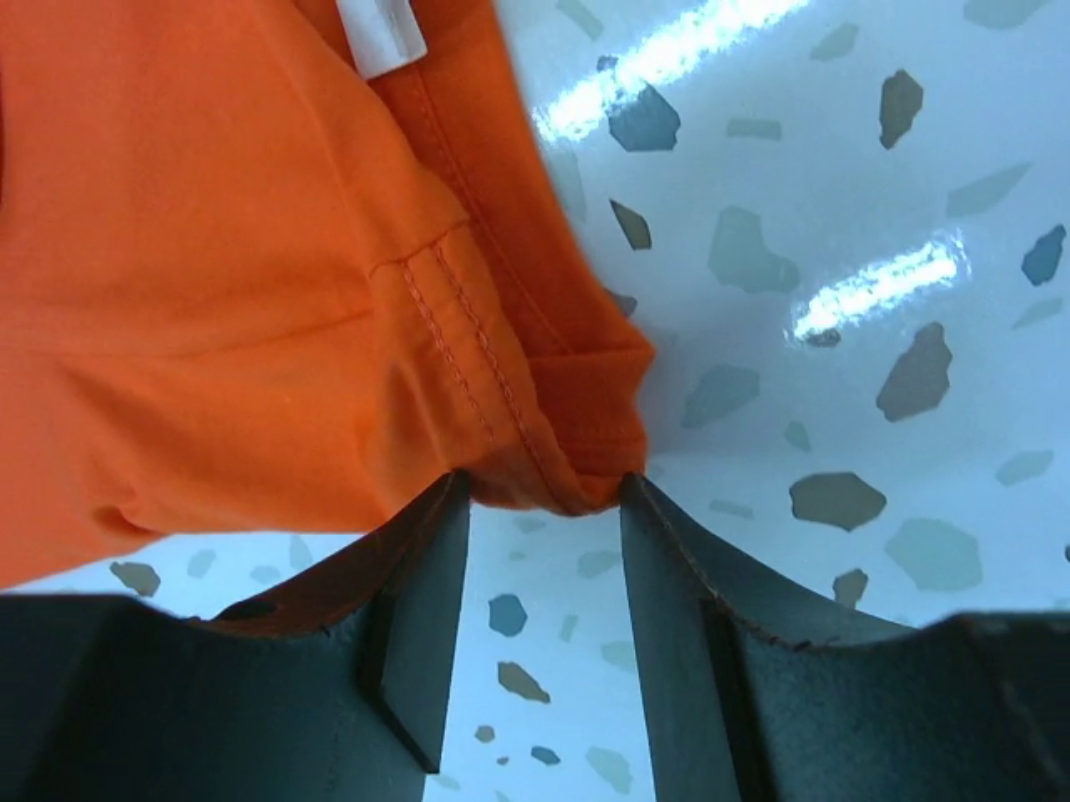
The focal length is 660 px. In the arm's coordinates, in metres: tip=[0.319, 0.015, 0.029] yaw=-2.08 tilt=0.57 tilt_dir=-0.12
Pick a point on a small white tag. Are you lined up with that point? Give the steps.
Small white tag: at (385, 34)
Spot straight below the gripper: (542, 490)
Error right in the image: about -0.032 m
Error up in the image: about 0.093 m
Image right, in the arm's axes = (cos(yaw), sin(yaw)) = (cos(-2.08), sin(-2.08)) = (-0.487, -0.873)
Image up, in the arm's axes = (-sin(yaw), cos(yaw)) = (0.873, -0.487)
Move = error right * image right + error up * image up = -0.032 * (-0.487, -0.873) + 0.093 * (0.873, -0.487) = (0.097, -0.017) m
New position = tip + move = (0.319, 0.015) + (0.097, -0.017) = (0.416, -0.002) m
Length of the move = sqrt(0.097^2 + (-0.017)^2) = 0.098 m
Lined up (within 0.02 m)? 0.098 >= 0.02, so no
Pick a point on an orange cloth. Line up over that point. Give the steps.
Orange cloth: at (298, 291)
Spot straight below the gripper: (542, 490)
Error right in the image: about -0.062 m
Error up in the image: about 0.041 m
Image right, in the arm's axes = (cos(yaw), sin(yaw)) = (cos(-2.08), sin(-2.08)) = (-0.487, -0.873)
Image up, in the arm's axes = (-sin(yaw), cos(yaw)) = (0.873, -0.487)
Move = error right * image right + error up * image up = -0.062 * (-0.487, -0.873) + 0.041 * (0.873, -0.487) = (0.066, 0.034) m
New position = tip + move = (0.319, 0.015) + (0.066, 0.034) = (0.385, 0.049) m
Length of the move = sqrt(0.066^2 + 0.034^2) = 0.074 m
Lined up before the move (within 0.02 m)? 0.074 >= 0.02, so no
